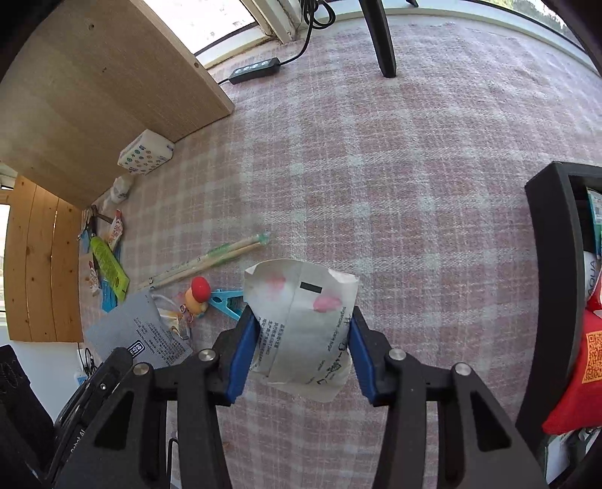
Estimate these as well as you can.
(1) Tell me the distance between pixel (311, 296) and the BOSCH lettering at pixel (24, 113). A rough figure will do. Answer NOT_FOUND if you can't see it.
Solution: NOT_FOUND
(2) What's the depth to pixel (329, 166)? A rough figure will do.
Solution: The depth is 17 cm.
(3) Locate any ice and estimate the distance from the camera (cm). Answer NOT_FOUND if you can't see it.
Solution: NOT_FOUND
(4) Give the depth of pixel (437, 191) relative to the camera. A rough figure will do.
Solution: 14 cm.
